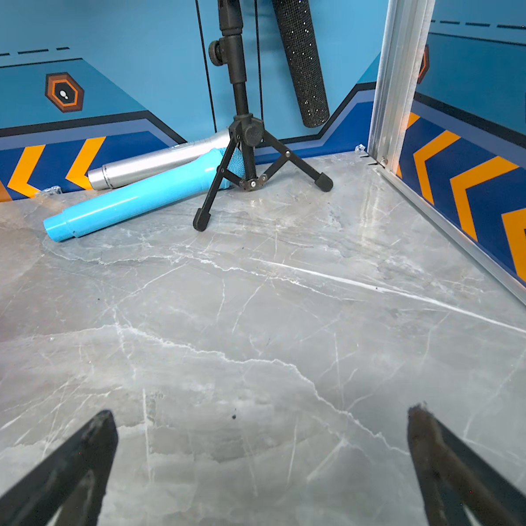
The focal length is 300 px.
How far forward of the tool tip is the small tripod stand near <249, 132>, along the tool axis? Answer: 288 mm
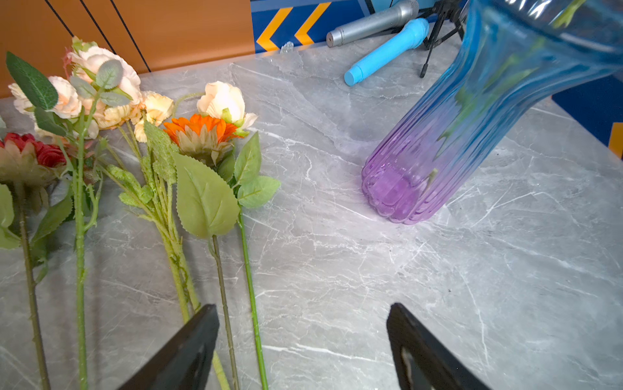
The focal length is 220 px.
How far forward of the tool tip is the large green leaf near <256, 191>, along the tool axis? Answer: 175 mm
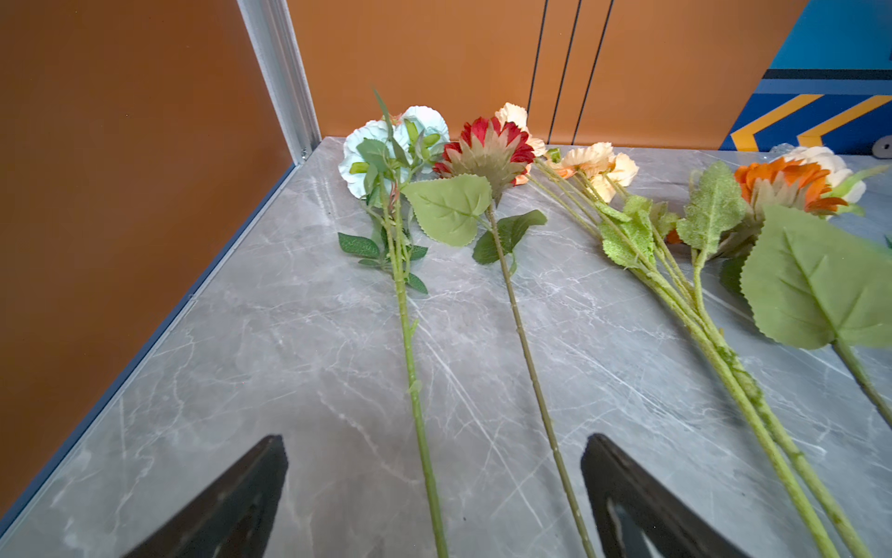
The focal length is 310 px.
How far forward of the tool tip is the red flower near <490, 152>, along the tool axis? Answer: 239 mm
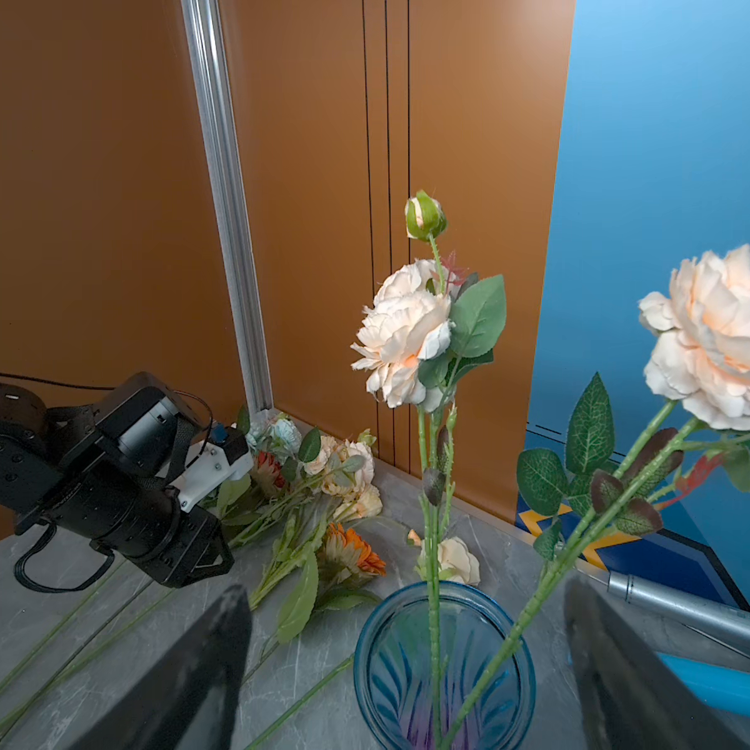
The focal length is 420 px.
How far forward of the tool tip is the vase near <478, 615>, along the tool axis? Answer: 113 mm
